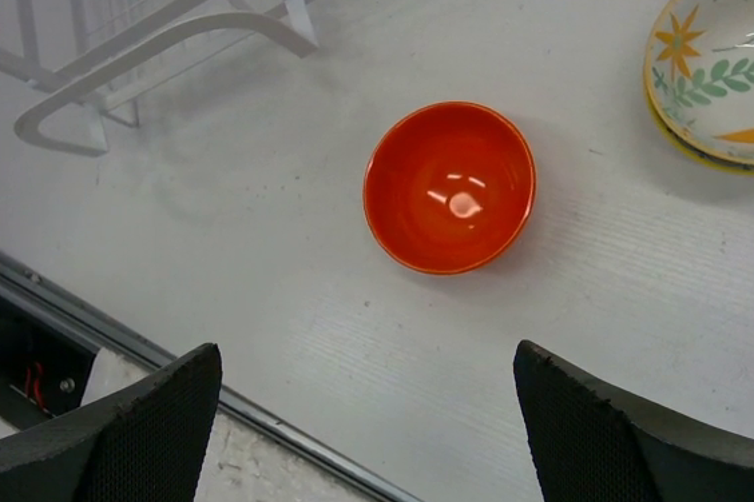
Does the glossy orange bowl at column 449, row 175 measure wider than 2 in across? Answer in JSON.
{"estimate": true}
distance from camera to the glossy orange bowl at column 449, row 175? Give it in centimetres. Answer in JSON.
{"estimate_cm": 35}
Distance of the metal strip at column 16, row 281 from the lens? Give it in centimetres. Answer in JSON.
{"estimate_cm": 56}
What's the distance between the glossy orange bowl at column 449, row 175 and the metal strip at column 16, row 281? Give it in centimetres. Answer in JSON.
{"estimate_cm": 49}
